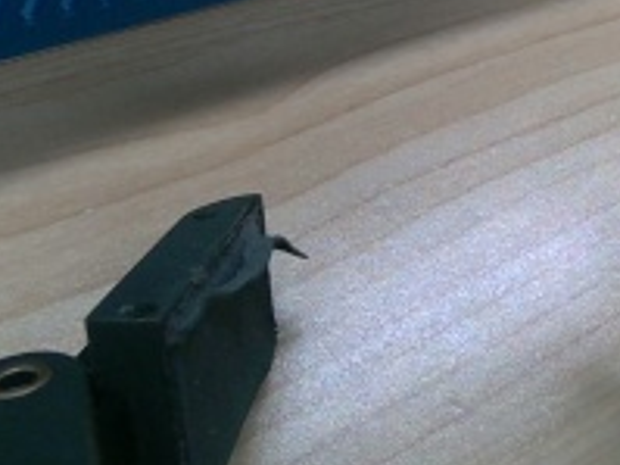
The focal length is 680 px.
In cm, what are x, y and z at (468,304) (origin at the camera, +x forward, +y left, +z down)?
(11.2, -2.7, 1.2)

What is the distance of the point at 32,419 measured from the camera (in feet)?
0.209

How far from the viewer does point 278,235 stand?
0.118m

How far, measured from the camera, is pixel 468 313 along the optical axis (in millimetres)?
111

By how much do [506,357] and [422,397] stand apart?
0.052ft

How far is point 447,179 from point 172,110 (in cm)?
5.2

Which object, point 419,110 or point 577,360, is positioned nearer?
point 577,360

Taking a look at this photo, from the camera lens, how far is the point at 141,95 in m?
0.133

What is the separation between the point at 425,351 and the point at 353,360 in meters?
0.012

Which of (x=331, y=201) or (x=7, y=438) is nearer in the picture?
(x=7, y=438)

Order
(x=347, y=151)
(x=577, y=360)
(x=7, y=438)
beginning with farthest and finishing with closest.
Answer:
1. (x=347, y=151)
2. (x=577, y=360)
3. (x=7, y=438)

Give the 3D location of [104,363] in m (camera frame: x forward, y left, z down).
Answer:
(0.068, 0.019, 0.012)

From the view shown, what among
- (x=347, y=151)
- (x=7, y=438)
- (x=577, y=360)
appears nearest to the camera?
(x=7, y=438)

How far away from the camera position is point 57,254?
116mm

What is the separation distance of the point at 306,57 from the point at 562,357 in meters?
0.077

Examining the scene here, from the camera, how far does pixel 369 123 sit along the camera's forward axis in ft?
0.431

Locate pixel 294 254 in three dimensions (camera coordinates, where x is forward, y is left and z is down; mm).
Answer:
(117, 2, 4)

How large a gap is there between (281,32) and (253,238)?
0.221 ft

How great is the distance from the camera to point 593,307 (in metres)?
0.112

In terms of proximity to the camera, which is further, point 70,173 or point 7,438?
point 70,173

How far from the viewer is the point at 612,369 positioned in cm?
10.6

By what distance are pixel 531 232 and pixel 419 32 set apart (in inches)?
2.04

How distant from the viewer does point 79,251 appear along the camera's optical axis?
0.383ft
